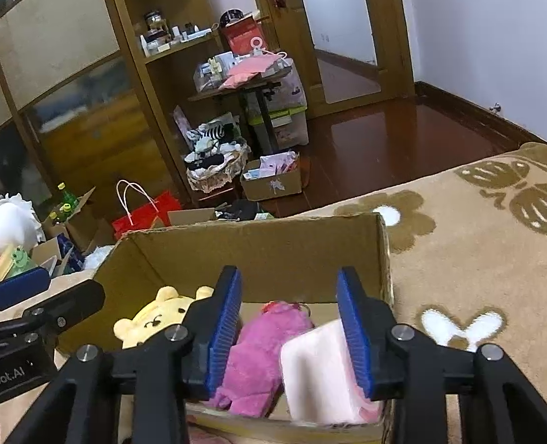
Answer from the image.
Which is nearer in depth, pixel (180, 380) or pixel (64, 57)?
pixel (180, 380)
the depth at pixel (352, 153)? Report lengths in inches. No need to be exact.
57
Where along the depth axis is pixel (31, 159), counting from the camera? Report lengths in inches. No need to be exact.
45
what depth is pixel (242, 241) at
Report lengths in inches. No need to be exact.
10
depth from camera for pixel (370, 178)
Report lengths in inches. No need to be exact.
49
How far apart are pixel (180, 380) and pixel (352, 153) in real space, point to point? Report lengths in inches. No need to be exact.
59
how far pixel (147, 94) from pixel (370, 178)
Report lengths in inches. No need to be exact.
39
